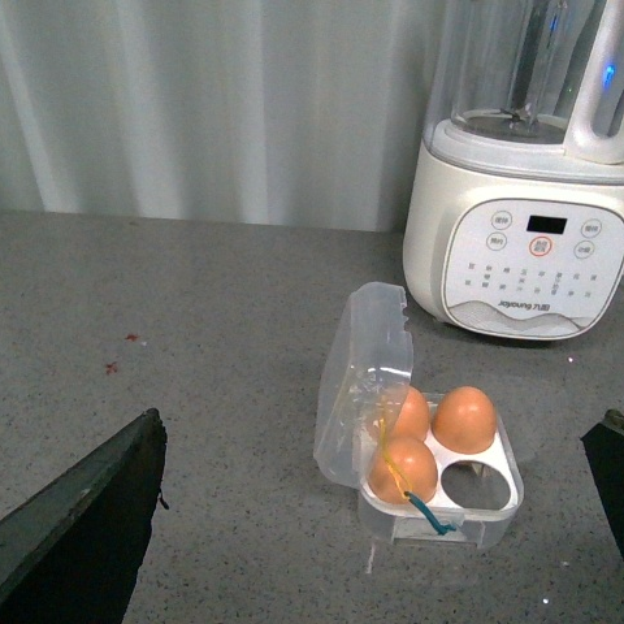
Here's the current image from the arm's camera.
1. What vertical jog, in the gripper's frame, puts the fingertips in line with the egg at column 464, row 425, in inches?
down 6.3
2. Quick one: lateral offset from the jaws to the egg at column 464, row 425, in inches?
right 3.1
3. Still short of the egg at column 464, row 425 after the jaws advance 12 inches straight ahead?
No.
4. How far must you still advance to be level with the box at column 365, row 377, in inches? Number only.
4.6
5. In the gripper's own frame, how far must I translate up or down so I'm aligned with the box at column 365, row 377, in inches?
down 2.9
